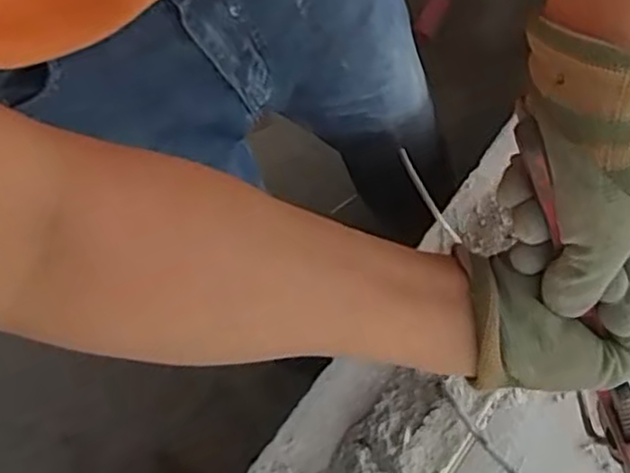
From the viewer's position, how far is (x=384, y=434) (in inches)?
21.82

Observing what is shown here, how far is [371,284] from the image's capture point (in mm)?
344

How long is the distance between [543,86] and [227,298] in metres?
0.167

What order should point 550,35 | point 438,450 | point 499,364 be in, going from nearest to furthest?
point 550,35, point 499,364, point 438,450

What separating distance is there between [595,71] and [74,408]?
109.4 centimetres

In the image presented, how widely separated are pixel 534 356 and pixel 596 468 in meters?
0.238

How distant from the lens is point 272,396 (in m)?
1.164

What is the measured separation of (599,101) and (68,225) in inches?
8.60

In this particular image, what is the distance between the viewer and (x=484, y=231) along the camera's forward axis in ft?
2.072

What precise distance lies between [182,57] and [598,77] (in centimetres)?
36.7

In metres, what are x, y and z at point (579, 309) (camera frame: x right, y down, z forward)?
(0.145, 0.039, 0.354)

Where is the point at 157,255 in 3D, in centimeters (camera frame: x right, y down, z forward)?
(-6.1, 0.9, 30.6)

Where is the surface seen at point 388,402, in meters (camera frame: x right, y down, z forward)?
(0.063, 0.141, 0.576)

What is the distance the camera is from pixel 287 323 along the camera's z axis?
12.73 inches

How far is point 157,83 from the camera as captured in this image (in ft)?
1.863

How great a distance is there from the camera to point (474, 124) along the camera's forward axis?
131.0cm

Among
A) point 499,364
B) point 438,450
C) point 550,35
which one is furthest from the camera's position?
point 438,450

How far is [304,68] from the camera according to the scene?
0.656 meters

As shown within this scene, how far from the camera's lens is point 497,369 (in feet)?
1.151

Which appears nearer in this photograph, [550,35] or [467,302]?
[550,35]

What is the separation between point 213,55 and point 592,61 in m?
0.357

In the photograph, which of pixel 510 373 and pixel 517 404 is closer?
pixel 510 373

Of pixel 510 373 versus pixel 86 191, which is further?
pixel 510 373
